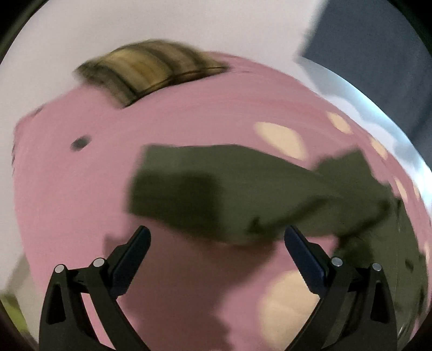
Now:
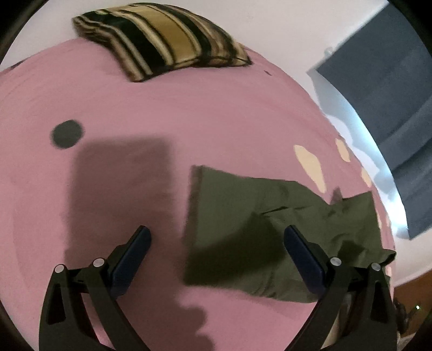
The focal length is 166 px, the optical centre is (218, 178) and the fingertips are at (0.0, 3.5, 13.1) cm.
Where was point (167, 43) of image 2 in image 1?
[143, 73]
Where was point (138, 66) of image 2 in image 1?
[126, 95]
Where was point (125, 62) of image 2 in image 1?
[116, 95]
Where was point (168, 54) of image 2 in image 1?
[145, 81]
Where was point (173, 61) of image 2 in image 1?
[150, 85]
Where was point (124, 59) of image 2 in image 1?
[115, 93]
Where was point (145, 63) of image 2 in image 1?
[130, 92]
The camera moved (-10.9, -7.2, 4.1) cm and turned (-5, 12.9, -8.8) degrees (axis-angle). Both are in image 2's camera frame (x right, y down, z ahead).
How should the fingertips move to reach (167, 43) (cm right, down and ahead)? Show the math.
Match in image 1: (143, 73)
Lens distortion: too large to triangulate
Depth by eye ≈ 18.1 cm
Right of the camera ≈ -7.9 cm
Down from the camera ≈ -20.7 cm
Offset = (right, down, depth) − fingertips = (-7.9, -20.7, 18.1) − (0.0, 3.5, 13.1) = (-7.9, -24.2, 5.0) cm
Is that point where the fingertips would close? no
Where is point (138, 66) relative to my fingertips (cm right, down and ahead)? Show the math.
Match in image 1: (126, 95)
Lens distortion: too large to triangulate
Depth by eye ≈ 17.1 cm
Right of the camera ≈ -11.1 cm
Down from the camera ≈ -15.6 cm
Offset = (right, down, depth) − fingertips = (-11.1, -15.6, 17.1) − (0.0, 3.5, 13.1) = (-11.1, -19.1, 4.0) cm
Is that point where the fingertips would close? no
